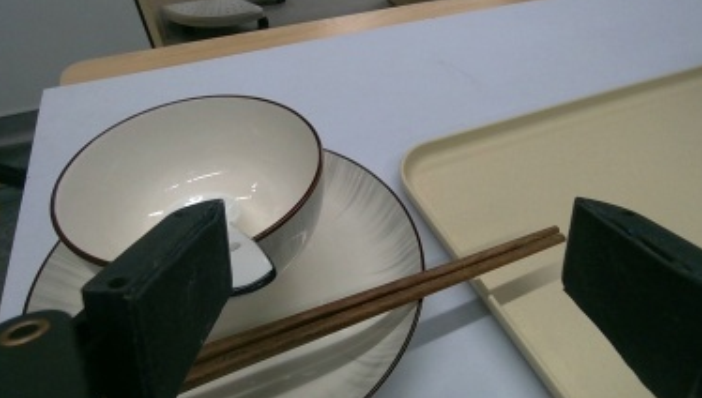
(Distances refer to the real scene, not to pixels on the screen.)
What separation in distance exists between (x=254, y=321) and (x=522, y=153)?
0.217 m

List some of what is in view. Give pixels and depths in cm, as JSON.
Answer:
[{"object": "plate", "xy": [361, 224], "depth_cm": 23.5}, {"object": "chopsticks", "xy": [380, 299], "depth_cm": 17.5}, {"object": "bowl", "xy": [190, 158], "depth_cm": 21.9}]

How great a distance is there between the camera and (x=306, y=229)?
0.177 m

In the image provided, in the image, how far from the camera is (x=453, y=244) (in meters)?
0.226

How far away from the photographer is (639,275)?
0.243 feet

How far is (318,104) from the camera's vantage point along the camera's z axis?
1.107 feet

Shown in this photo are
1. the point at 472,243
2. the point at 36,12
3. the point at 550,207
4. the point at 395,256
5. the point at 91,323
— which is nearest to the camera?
the point at 91,323

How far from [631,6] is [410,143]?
1.377 ft

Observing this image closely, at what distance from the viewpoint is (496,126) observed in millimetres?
302

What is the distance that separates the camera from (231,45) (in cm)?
44.0

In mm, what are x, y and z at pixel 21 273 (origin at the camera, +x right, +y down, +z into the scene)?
(-182, 41, 224)

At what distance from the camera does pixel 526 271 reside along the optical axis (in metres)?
0.223

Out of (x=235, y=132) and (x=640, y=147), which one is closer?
(x=235, y=132)

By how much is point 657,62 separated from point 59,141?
1.768 ft

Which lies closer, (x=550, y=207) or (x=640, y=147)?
(x=550, y=207)

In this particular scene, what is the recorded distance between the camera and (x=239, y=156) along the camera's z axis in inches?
8.90

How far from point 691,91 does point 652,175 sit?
0.473 feet

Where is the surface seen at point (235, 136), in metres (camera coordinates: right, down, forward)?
(-0.063, -0.035, 0.223)
